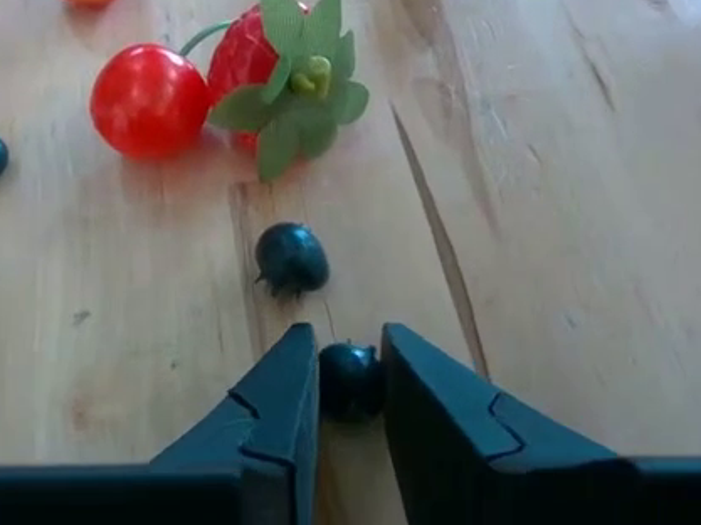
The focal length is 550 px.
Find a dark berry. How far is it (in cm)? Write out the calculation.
Location: (350, 381)
Edges: (350, 343), (353, 422)
Apparent size = sqrt((353 - 350)^2 + (422 - 343)^2) = 79 px
Actual size: about 1.4 cm
Distance from the camera = focal length * actual size / apparent size = 550 * 1.4 / 79 = 9.7 cm
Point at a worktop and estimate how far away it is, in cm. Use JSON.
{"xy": [580, 162], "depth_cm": 13.0}
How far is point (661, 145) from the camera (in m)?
0.13
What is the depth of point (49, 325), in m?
0.11
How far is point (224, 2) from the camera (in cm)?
15.0
